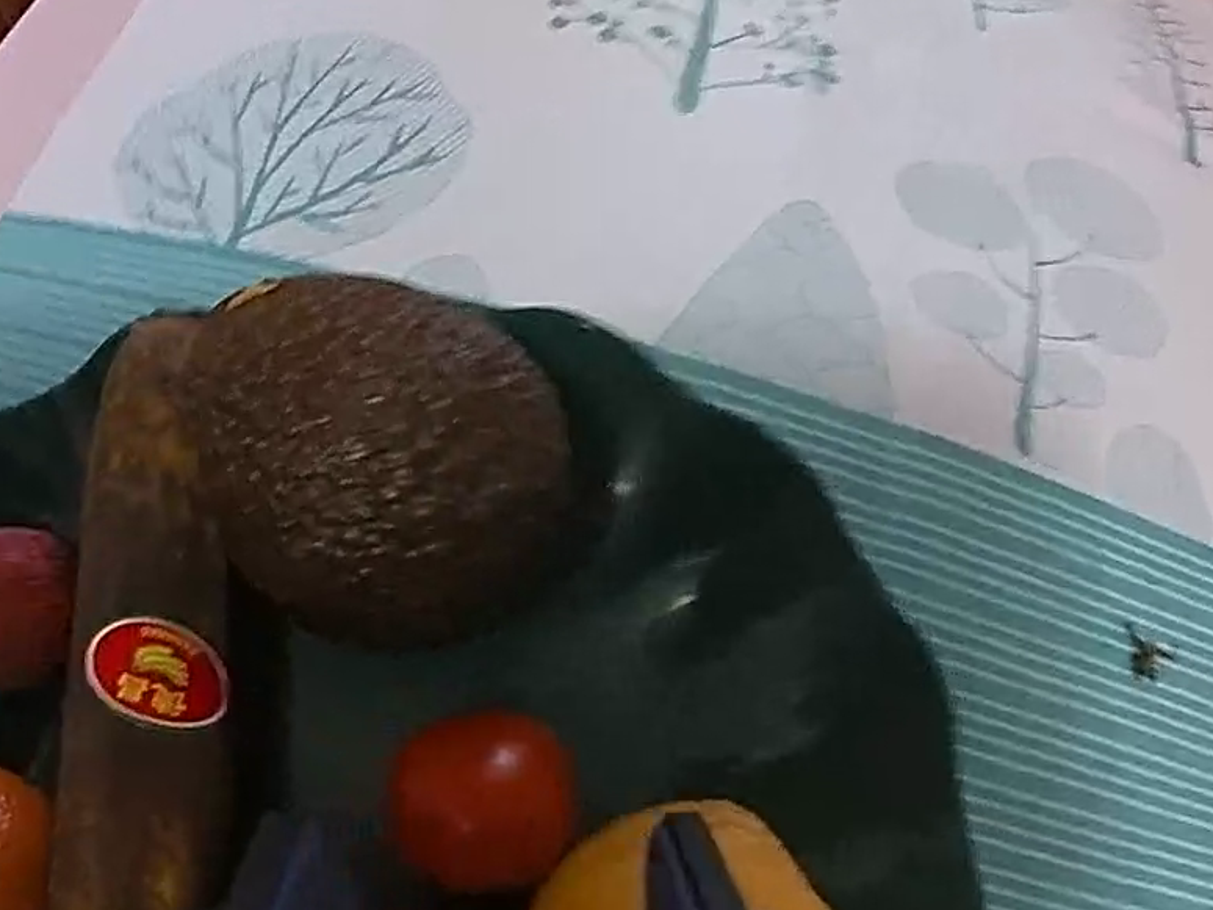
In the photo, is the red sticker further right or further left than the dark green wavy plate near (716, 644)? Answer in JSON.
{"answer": "left"}
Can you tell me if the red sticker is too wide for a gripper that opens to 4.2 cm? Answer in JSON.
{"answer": false}
